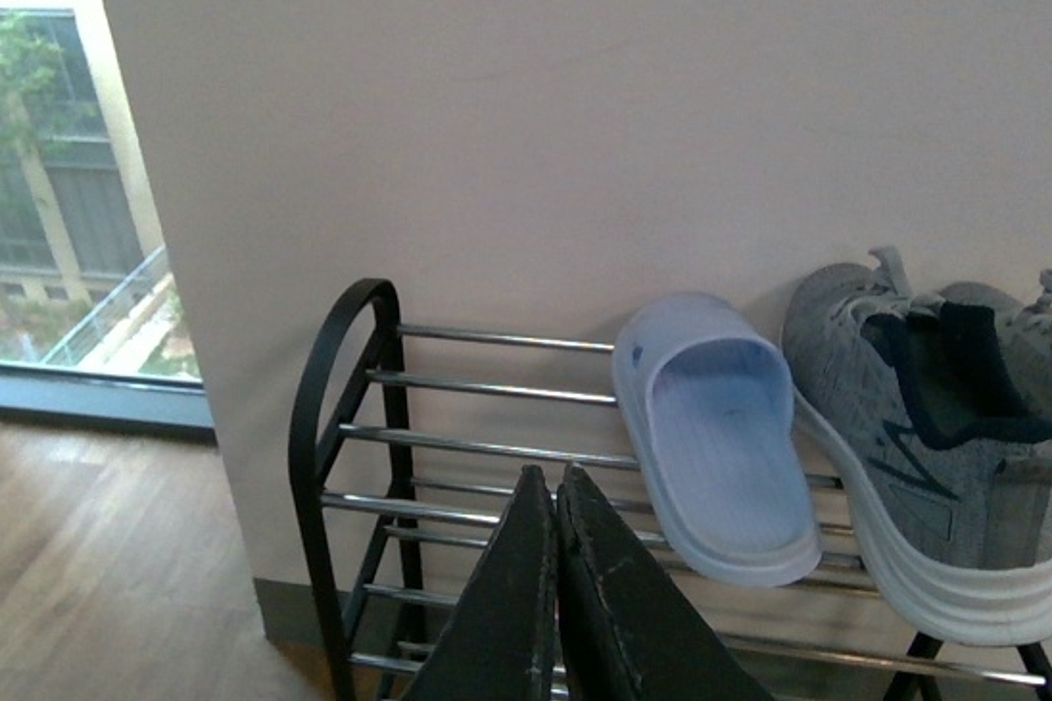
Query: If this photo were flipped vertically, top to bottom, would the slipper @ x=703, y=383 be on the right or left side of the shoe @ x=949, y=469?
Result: left
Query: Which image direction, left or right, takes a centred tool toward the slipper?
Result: right
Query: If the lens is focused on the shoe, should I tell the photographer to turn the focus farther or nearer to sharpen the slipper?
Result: farther
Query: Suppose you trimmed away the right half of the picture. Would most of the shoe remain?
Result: no
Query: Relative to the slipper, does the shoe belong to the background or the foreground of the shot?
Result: the foreground
